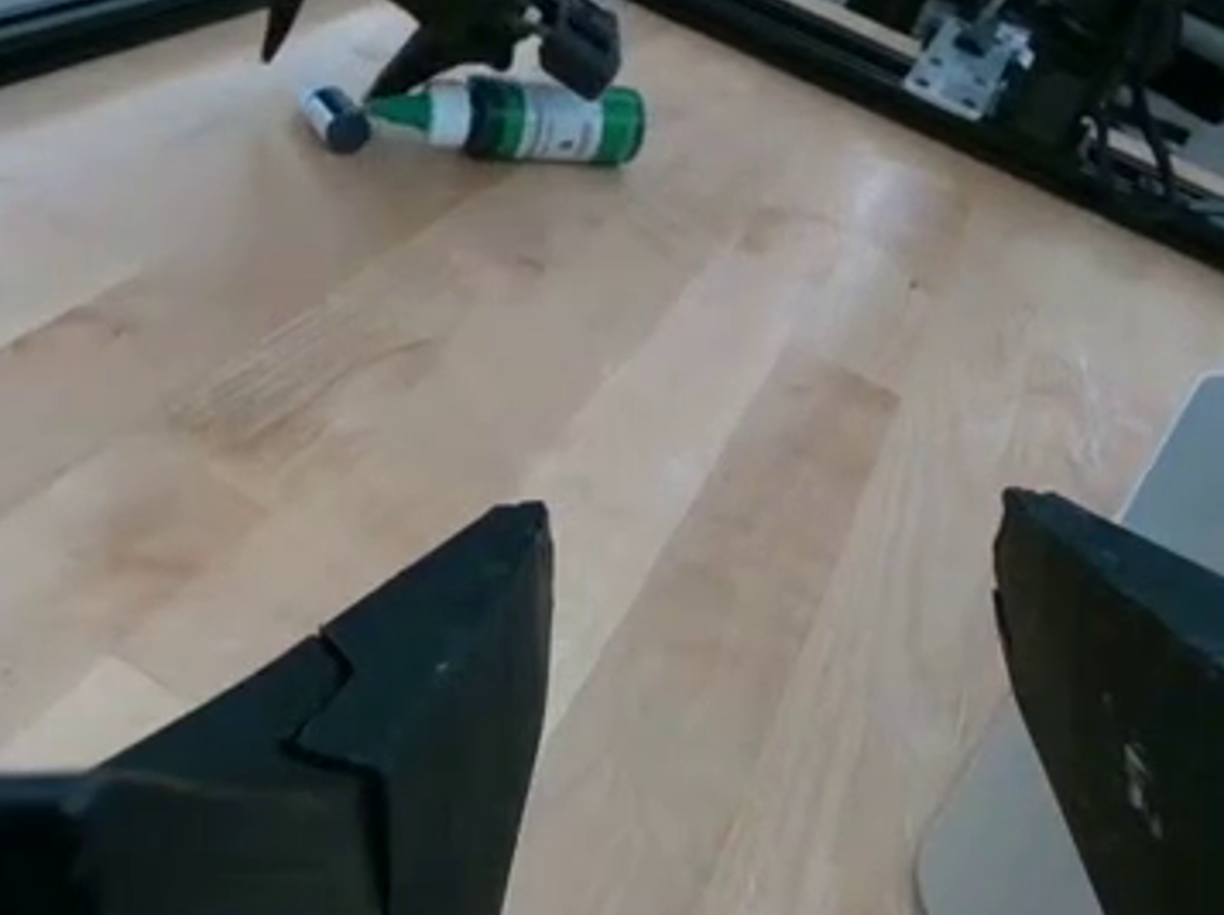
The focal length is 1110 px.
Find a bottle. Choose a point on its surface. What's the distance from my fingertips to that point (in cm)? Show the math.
Where the fingertips would meet: at (767, 523), depth ~ 11.0 cm
Bottle: at (505, 118), depth ~ 46.5 cm
Forward = object depth - fingertip depth = 46.5 - 11.0 = 35.5 cm
Right of the fingertips ~ -7.7 cm
Down from the fingertips ~ -10.8 cm
Total distance = sqrt(forward**2 + right**2 + down**2) = sqrt(35.5**2 + (-7.7)**2 + (-10.8)**2) = 37.9 cm
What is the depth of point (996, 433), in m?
0.43
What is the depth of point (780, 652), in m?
0.30
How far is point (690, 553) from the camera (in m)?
0.33
